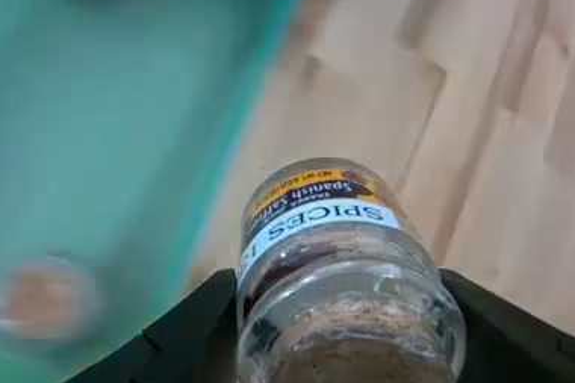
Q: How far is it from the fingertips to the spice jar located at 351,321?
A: 0.039 m
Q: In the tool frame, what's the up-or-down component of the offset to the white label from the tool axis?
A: up by 0.023 m
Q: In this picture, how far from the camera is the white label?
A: 0.092 m
